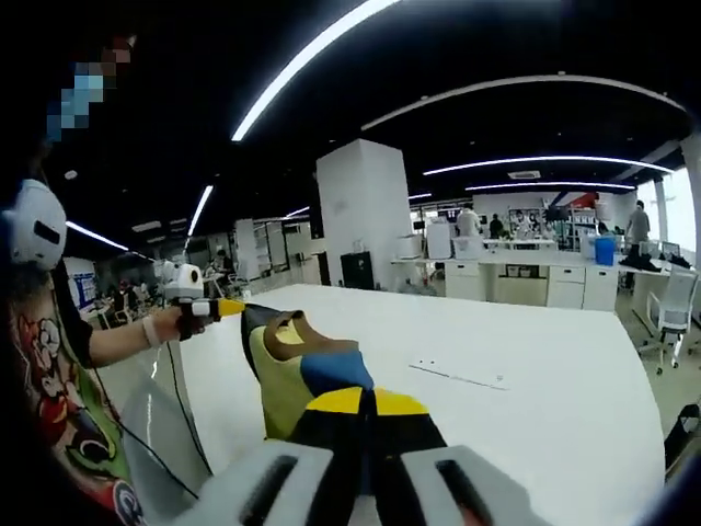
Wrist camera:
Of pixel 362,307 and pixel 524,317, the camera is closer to pixel 524,317.
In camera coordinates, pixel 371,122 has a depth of 2.7 m.
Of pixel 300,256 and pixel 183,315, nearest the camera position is pixel 183,315.
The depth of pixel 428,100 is 2.1 m.
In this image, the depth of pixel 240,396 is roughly 0.5 m.
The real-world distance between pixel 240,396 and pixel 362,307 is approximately 0.8 m.
